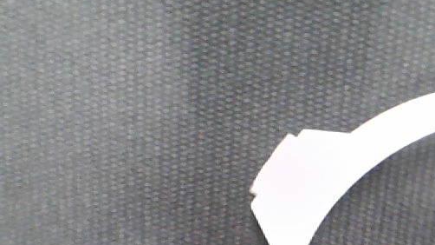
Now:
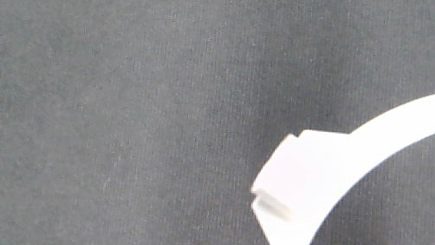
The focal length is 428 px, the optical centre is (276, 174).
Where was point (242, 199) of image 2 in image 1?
[174, 197]
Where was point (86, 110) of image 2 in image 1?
out of view
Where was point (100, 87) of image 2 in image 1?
out of view
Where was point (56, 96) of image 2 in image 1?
out of view
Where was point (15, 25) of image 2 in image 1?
out of view
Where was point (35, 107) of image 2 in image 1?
out of view
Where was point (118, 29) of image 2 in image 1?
out of view
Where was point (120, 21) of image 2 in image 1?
out of view
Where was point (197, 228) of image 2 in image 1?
out of view
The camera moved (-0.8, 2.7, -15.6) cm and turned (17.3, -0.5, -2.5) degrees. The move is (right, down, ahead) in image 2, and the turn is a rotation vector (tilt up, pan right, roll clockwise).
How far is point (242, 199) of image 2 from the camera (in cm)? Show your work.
Same point in image 1: (174, 197)
Lens distortion: small
Corrected for the turn = (174, 197) rotated by (-17.3, 0.5, 2.5) degrees = (168, 328)
Shift in y = 328 - 199 = 129 px
Pixels from centre = 328 - 174 = 154 px
Depth = (focal length · move down - pixels from centre · move ahead) / shift = (428 · 2.7 - 154 · (-15.6)) / 129 = (1155.6 - (-2402.4)) / 129 = 3558 / 129 = 27.6 cm
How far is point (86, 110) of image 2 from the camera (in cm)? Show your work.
Same point in image 1: out of view, so can't triangulate
Estimated depth ≈ 29.2 cm
